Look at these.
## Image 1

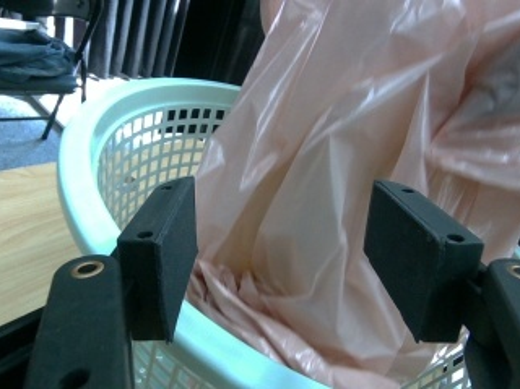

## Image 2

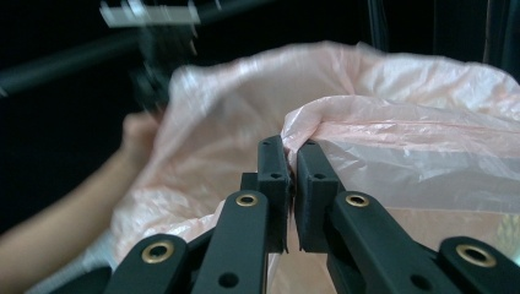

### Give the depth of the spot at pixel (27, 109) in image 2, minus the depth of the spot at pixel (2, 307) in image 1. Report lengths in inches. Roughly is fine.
24 in.

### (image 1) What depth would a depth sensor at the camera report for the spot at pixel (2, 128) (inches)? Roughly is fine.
Approx. 60 in.

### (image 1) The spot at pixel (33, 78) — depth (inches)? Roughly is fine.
Approx. 43 in.

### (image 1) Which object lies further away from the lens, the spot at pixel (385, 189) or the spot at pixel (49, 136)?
The spot at pixel (49, 136).

